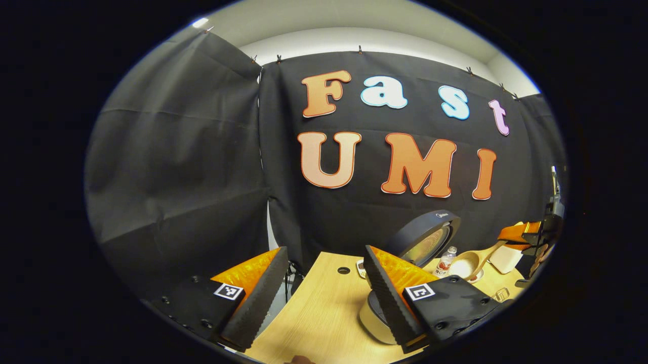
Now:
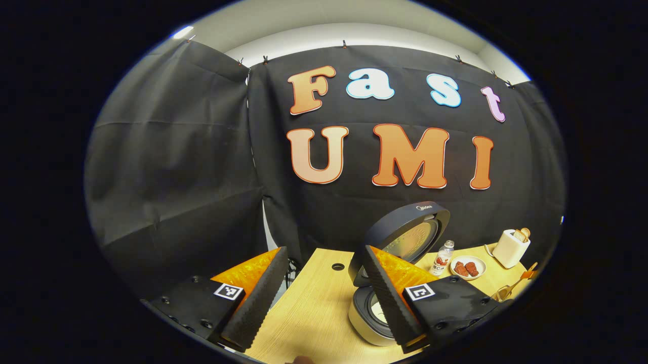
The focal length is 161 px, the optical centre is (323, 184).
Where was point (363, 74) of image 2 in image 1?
[378, 81]
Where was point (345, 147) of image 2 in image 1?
[356, 154]
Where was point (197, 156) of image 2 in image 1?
[206, 153]
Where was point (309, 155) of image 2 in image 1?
[319, 159]
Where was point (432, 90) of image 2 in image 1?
[443, 102]
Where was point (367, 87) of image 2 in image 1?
[381, 95]
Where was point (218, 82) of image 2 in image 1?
[231, 78]
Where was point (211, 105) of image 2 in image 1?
[223, 101]
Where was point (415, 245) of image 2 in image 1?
[426, 250]
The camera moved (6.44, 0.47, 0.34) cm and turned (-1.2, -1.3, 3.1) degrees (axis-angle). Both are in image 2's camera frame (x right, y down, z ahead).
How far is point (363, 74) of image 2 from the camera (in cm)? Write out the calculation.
Match in image 1: (378, 81)
Lens distortion: too large to triangulate
Depth by eye ~ 64.7 cm
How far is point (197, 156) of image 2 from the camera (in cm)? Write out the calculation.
Match in image 1: (206, 153)
Lens distortion: too large to triangulate
Depth by eye ~ 53.1 cm
